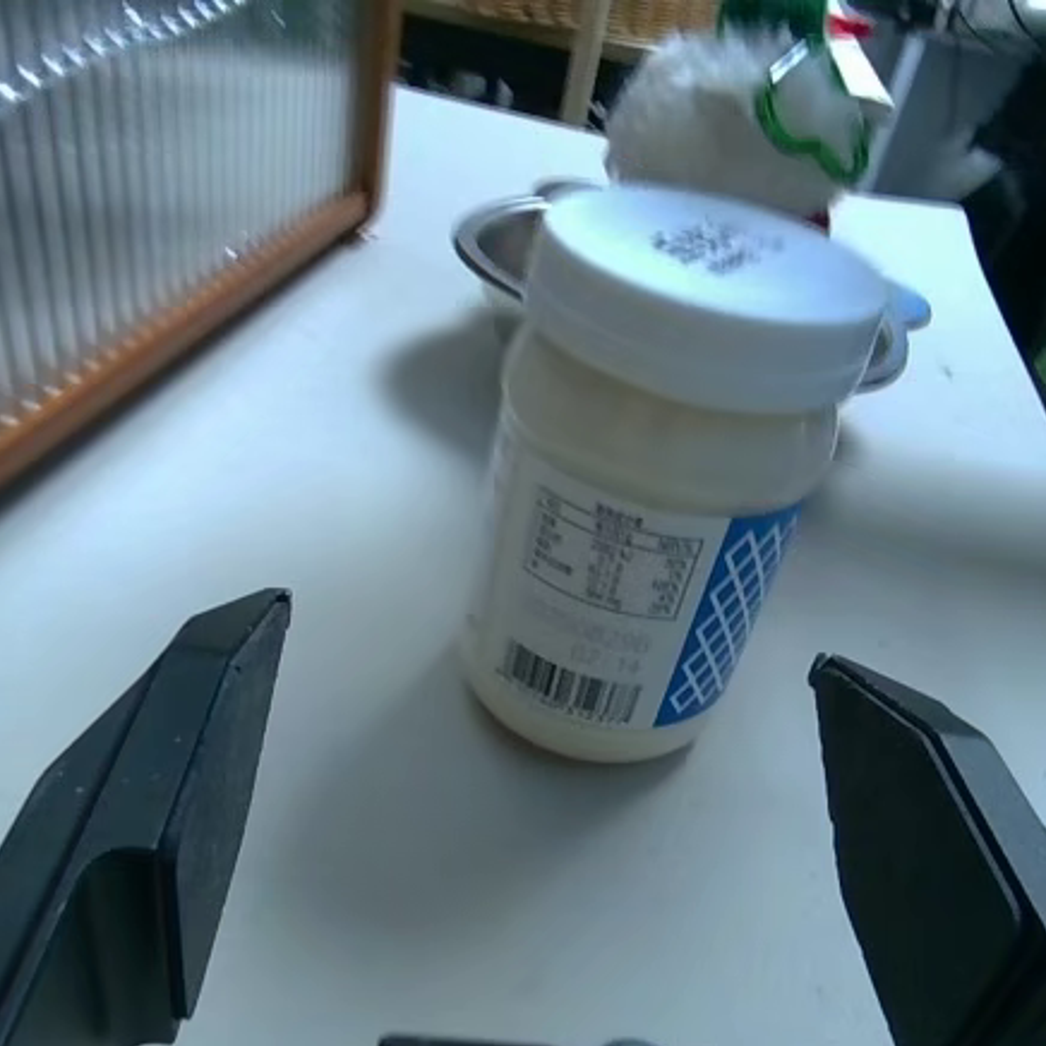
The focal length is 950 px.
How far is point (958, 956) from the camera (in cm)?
7.6
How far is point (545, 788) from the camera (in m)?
0.212
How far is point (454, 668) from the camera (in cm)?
23.7
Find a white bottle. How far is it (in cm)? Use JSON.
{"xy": [699, 334], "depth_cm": 15.8}
